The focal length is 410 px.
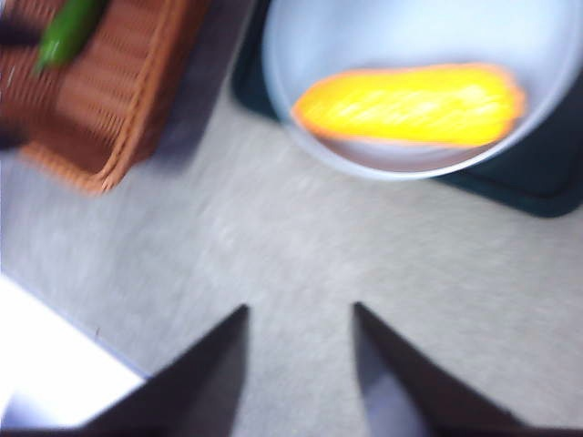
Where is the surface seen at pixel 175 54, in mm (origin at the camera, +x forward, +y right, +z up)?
(320, -96, 127)

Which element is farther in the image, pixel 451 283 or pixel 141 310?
pixel 141 310

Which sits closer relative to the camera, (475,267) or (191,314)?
(475,267)

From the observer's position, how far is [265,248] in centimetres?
32.7

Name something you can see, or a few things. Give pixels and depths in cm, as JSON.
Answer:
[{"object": "corn", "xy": [409, 104], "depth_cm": 24.3}, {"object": "green vegetable", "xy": [68, 33], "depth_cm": 37.2}]

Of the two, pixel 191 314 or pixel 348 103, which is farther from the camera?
pixel 191 314

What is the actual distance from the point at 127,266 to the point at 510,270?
31.5 cm

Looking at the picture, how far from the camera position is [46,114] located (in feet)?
1.346

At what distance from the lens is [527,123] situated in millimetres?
239

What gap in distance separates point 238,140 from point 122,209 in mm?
135

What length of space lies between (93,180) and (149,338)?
0.483 feet

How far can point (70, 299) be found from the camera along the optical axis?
1.333ft

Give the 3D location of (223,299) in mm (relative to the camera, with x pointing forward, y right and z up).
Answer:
(339, -62, -69)

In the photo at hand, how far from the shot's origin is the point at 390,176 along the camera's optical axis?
26.6 centimetres

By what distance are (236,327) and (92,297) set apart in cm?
34.8

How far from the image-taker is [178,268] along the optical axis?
35.8 cm

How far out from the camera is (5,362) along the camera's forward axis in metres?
0.439

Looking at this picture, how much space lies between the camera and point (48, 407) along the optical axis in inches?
16.18
